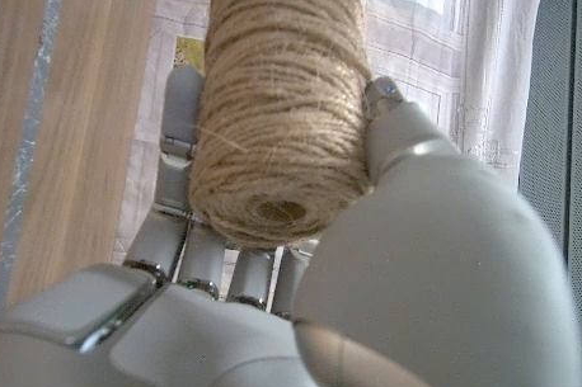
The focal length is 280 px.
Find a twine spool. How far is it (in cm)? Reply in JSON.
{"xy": [280, 112], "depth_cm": 8.7}
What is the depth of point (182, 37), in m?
0.510
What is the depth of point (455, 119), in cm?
62.6
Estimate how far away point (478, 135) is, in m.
0.615
